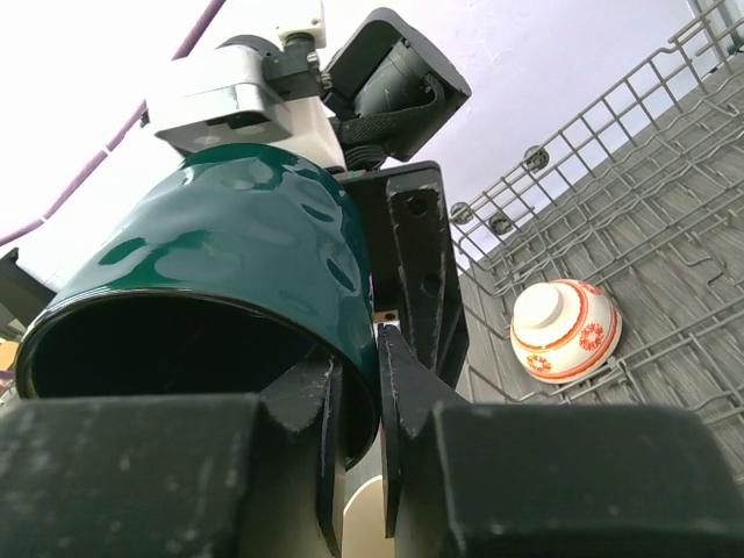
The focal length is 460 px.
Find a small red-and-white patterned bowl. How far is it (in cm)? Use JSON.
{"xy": [566, 326], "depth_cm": 42.2}
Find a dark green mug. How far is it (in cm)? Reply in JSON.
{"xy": [234, 272], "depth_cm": 9.7}
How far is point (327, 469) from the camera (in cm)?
7.2
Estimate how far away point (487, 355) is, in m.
0.551
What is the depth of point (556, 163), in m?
0.589
